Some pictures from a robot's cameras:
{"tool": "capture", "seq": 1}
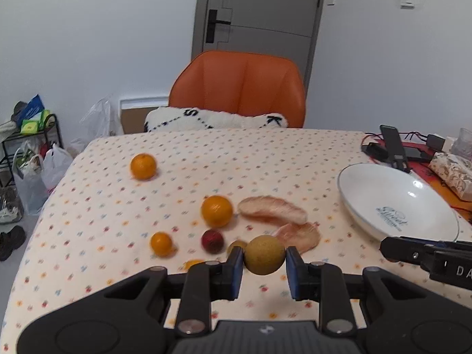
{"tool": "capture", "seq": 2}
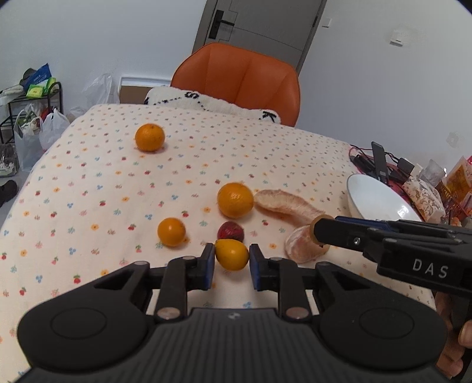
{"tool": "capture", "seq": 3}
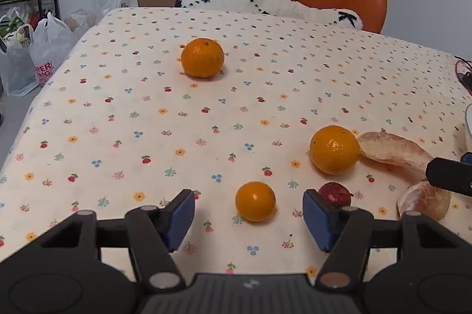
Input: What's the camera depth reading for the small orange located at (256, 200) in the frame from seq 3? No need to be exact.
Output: approx. 172 mm
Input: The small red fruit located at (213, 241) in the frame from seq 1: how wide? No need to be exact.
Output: approx. 25 mm
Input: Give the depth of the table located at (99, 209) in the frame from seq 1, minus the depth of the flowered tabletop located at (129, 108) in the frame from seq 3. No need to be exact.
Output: 47 mm
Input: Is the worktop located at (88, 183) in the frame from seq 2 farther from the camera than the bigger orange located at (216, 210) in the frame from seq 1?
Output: no
